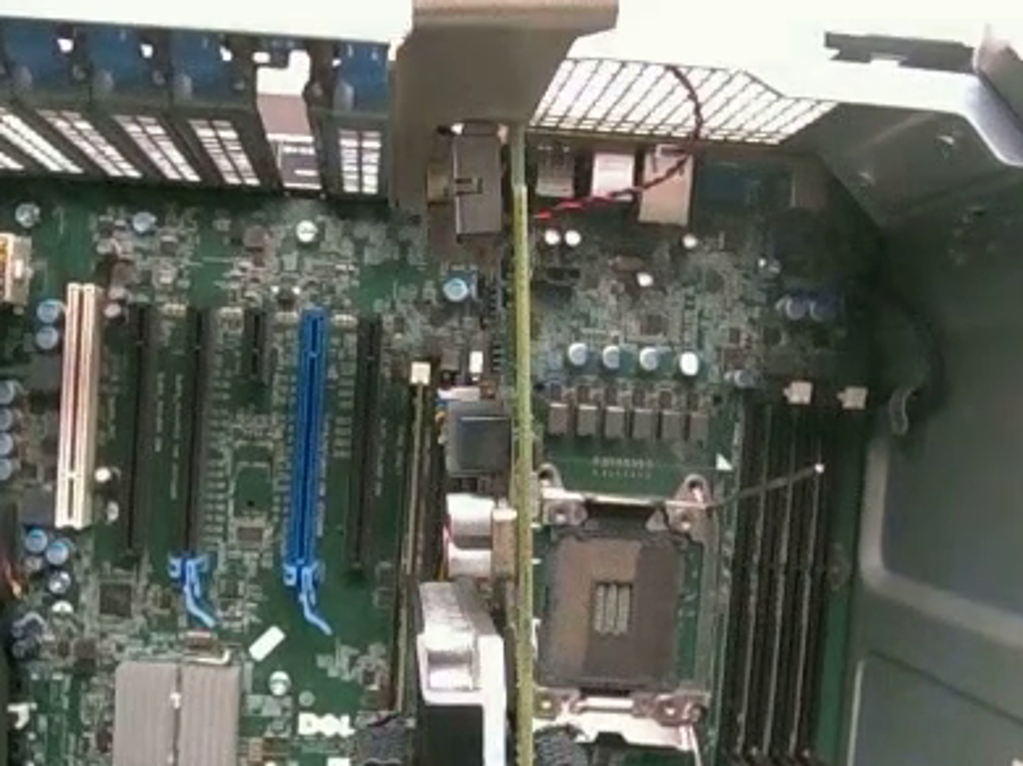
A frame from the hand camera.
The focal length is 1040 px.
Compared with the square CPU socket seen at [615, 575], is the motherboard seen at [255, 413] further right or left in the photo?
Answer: Left
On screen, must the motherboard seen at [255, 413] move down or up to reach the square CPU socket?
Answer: Down
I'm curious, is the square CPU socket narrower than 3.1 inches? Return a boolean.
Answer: True
